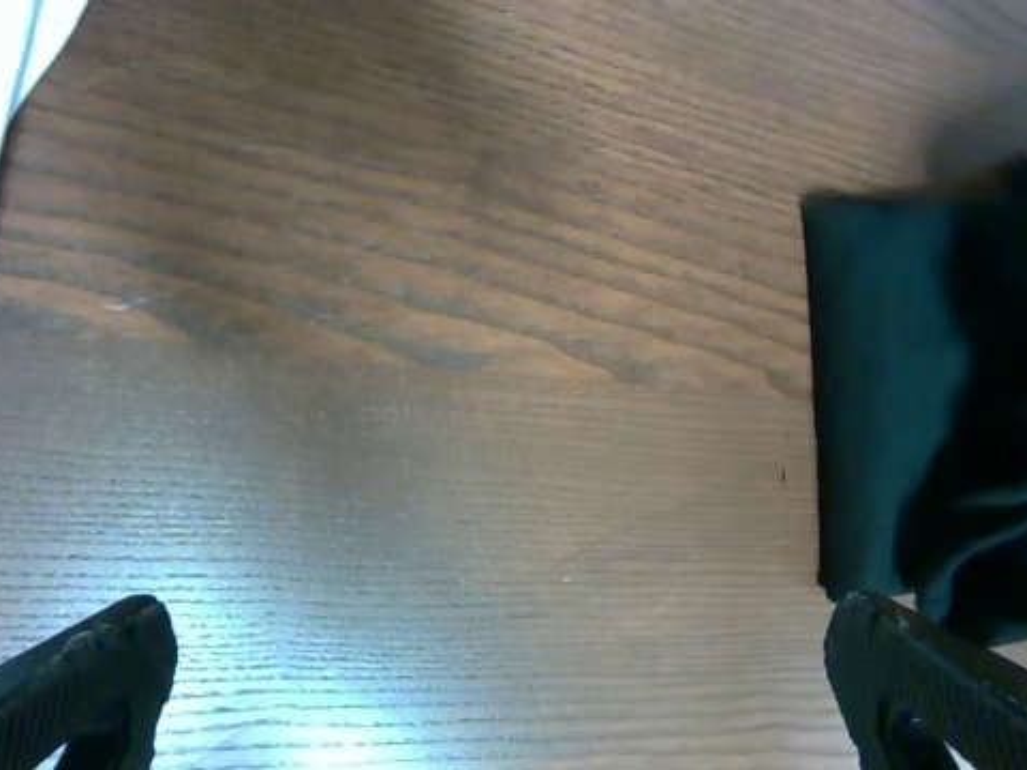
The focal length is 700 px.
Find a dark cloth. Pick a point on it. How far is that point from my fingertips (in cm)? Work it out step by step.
Where the fingertips would meet: at (498, 632), depth ≈ 9.5 cm
Dark cloth: at (995, 302), depth ≈ 33.8 cm
Ahead = object depth - fingertip depth = 33.8 - 9.5 = 24.3 cm
Right of the fingertips ≈ 24.2 cm
Down from the fingertips ≈ -7.5 cm
Straight-line distance = √(ahead² + right² + down²) = √(24.3² + 24.2² + (-7.5)²) = 35.1 cm
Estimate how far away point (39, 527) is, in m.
0.220
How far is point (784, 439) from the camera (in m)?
0.322
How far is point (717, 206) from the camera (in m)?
0.306
